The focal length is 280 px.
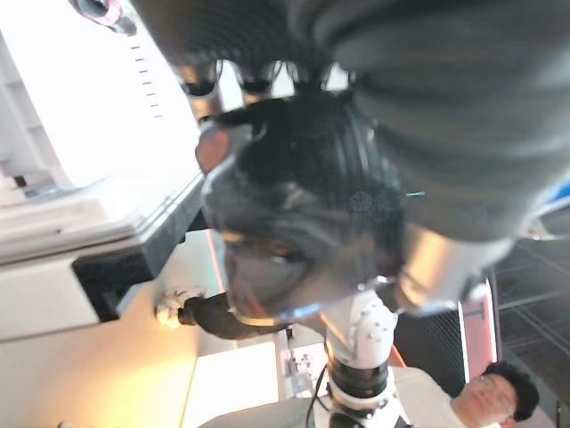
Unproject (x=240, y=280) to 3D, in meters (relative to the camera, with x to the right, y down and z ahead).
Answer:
(-0.016, 0.016, 0.088)

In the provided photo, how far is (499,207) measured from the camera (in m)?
0.06

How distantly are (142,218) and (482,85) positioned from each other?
22.3 centimetres

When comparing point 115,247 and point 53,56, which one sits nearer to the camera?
point 115,247

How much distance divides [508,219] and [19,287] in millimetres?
259

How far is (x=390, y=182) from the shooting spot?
7.9cm

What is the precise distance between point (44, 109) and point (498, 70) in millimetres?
306

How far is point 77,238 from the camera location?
7.71 inches

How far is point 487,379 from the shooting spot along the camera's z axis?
939 mm

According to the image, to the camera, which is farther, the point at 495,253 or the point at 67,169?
the point at 67,169

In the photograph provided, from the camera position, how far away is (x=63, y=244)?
0.20 metres

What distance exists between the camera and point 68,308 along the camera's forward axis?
19.2cm

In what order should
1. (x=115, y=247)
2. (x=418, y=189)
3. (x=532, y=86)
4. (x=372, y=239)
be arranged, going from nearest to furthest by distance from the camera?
(x=532, y=86) → (x=418, y=189) → (x=372, y=239) → (x=115, y=247)

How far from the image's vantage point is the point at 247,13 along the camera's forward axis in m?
0.06

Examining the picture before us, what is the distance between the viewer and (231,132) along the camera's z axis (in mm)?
85

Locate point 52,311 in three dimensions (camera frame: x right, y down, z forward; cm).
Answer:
(-16.4, 5.6, 19.1)

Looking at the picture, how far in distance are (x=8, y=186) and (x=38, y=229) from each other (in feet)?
0.29

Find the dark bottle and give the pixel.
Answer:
[293,214]
